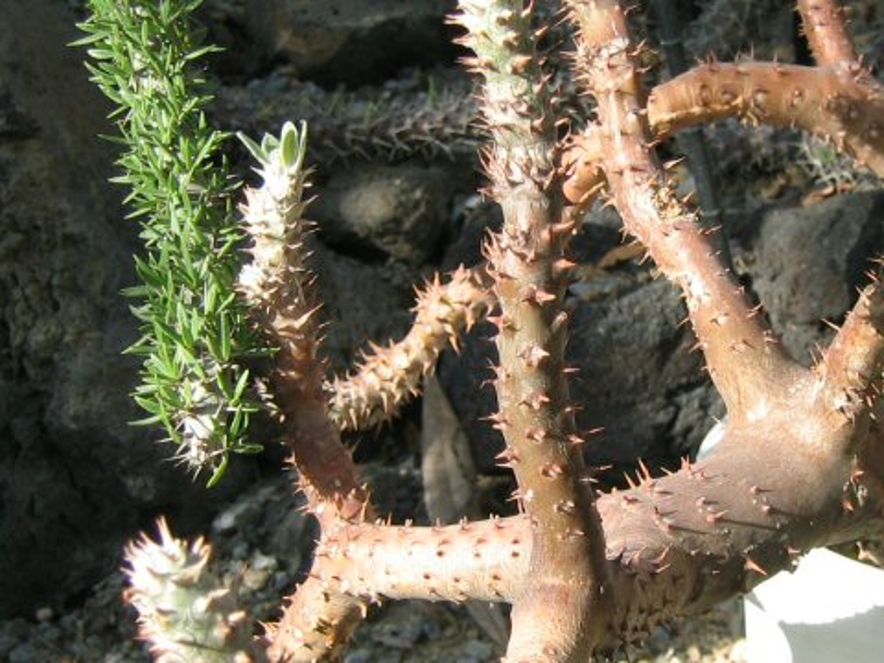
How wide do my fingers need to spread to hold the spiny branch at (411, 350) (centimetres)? ~3.3 cm
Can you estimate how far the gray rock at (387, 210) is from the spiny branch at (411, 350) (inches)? ~21.1 in
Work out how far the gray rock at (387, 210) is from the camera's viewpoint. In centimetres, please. ~173.6 cm
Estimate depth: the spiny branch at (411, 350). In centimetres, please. ~122.1 cm
